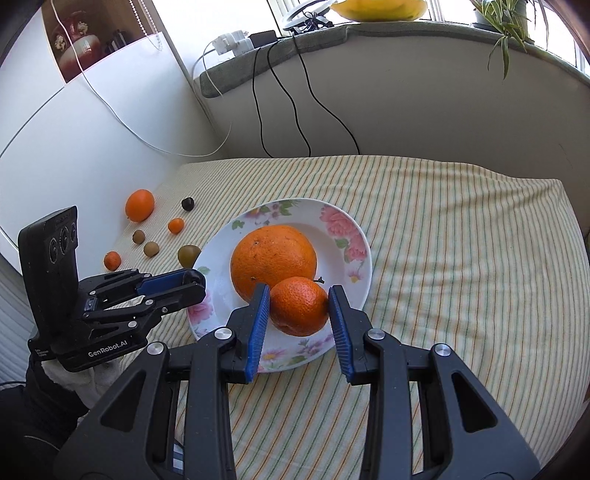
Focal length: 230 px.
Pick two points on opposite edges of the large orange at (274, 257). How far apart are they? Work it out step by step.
True size ≈ 6.7 cm
Edges: (231, 272), (311, 245)
Size in pixels = √((311 − 231)² + (272 − 245)²) = 84 px
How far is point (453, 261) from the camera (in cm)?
17.3
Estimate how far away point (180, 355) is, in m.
0.067
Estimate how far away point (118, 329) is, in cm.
10.9
